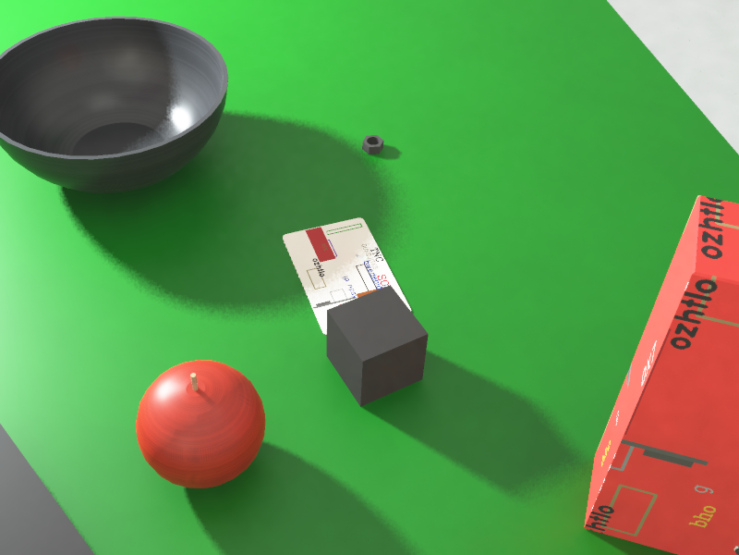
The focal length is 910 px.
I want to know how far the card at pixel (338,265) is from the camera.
Somewhere near 22 in.

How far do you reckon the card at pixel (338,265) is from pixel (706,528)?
About 10 in.

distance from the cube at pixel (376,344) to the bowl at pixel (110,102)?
Straight line: 12 in.

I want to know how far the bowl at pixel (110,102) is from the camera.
About 25 in.

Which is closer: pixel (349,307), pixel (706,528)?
Pixel (706,528) is closer.

